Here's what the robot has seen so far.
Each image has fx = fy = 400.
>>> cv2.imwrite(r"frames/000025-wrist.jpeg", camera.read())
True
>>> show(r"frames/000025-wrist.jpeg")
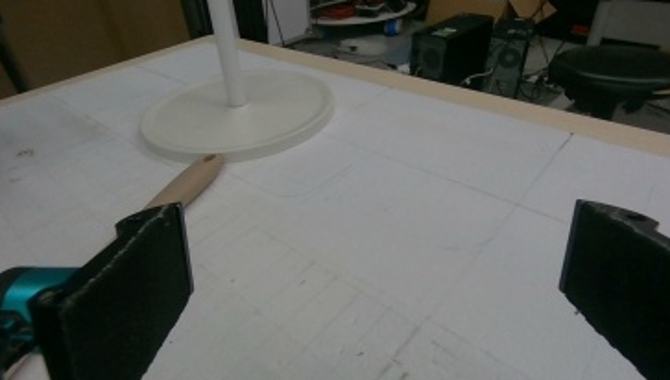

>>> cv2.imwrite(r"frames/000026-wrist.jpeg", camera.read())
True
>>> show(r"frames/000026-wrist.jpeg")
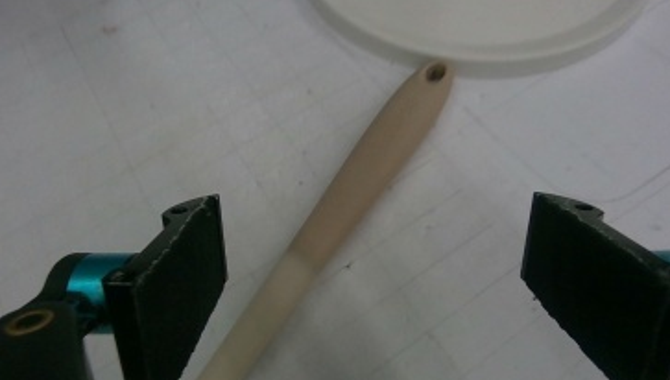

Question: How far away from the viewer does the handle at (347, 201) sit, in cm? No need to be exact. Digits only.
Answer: 17

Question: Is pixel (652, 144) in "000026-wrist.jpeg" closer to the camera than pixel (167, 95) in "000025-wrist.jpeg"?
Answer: Yes.

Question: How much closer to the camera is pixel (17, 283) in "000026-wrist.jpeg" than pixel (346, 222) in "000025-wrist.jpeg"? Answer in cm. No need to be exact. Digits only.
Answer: 11

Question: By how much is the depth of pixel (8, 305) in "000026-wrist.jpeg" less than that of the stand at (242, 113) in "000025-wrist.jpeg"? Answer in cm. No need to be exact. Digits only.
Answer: 25

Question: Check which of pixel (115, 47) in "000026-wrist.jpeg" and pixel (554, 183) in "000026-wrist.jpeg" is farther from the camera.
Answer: pixel (115, 47) in "000026-wrist.jpeg"

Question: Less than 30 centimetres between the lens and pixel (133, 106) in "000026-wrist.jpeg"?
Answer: Yes.

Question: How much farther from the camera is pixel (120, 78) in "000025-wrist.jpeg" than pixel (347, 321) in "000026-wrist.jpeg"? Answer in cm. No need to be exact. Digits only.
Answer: 42

